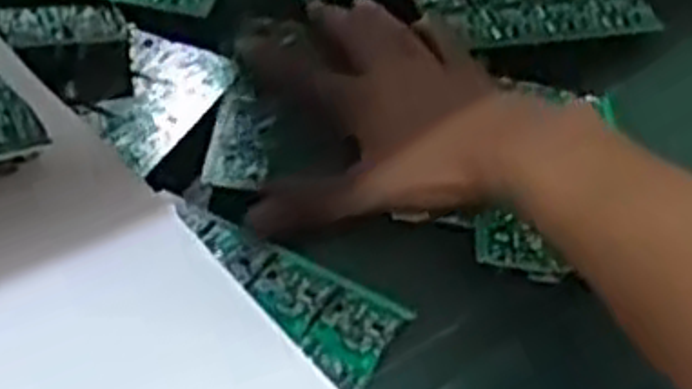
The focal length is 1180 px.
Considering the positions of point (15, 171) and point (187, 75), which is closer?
point (15, 171)

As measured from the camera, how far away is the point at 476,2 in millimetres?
696

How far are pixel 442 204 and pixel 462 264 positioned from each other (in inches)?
1.54

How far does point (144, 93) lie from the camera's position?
604mm

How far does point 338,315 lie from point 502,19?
24.4 centimetres

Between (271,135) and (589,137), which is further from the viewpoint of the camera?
(271,135)

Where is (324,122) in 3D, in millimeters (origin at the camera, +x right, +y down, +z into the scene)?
(-11, -35, 586)

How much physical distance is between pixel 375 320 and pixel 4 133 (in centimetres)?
18.4

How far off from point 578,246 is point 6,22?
13.25 inches

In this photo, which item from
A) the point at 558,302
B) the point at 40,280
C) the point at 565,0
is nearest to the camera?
the point at 40,280

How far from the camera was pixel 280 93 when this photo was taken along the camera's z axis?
611mm

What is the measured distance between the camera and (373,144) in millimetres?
568

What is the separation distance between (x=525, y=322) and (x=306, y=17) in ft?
0.742

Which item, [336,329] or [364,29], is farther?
[364,29]

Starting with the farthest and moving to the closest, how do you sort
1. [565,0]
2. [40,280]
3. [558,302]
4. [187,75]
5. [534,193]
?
[565,0] > [187,75] > [558,302] > [534,193] > [40,280]

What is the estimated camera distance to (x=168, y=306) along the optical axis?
38.3 cm

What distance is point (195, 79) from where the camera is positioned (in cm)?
60.7

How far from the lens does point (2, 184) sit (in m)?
0.415

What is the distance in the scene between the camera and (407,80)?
0.596 metres

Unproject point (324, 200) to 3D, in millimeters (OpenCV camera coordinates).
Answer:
(-10, 3, 547)

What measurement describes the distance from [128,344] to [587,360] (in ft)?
0.757

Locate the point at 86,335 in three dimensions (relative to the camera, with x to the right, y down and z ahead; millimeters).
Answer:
(-83, 45, 375)

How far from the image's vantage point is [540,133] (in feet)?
1.689
